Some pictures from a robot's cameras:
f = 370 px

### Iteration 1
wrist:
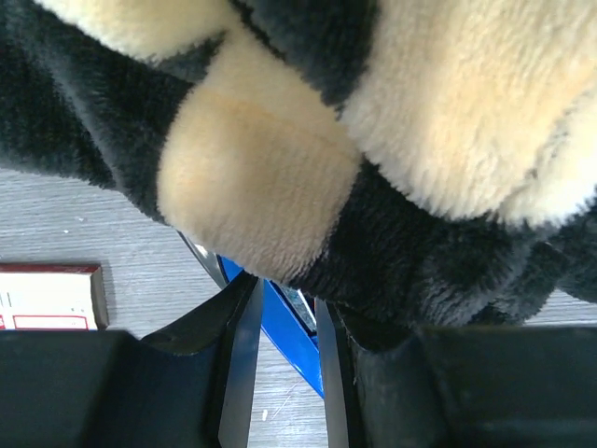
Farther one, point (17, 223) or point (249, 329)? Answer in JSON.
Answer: {"answer": "point (17, 223)"}
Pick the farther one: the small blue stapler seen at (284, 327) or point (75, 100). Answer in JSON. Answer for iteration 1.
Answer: {"answer": "small blue stapler seen at (284, 327)"}

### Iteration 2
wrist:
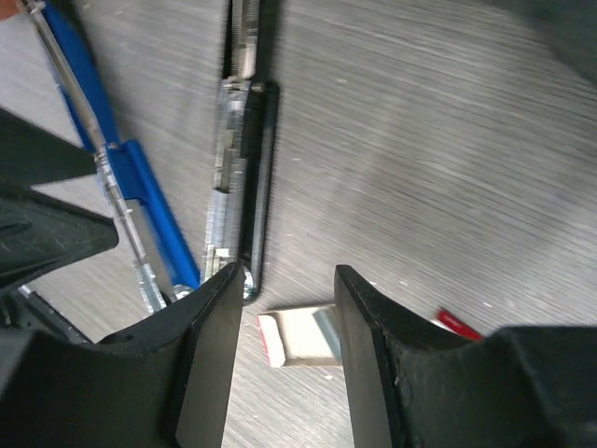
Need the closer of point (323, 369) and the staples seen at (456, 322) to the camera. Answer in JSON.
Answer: {"answer": "staples seen at (456, 322)"}
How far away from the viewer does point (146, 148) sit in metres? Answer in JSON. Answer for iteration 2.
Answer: {"answer_m": 0.285}
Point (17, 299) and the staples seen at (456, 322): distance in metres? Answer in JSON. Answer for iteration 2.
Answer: {"answer_m": 0.432}
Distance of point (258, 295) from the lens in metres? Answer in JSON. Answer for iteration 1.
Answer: {"answer_m": 0.131}
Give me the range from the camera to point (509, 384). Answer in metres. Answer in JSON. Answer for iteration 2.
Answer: {"answer_m": 0.036}
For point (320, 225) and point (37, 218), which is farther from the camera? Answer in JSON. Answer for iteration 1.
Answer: {"answer": "point (37, 218)"}
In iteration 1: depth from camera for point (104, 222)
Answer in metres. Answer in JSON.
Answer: {"answer_m": 0.201}
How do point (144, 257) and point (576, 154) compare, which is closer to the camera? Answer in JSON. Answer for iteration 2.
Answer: {"answer": "point (576, 154)"}
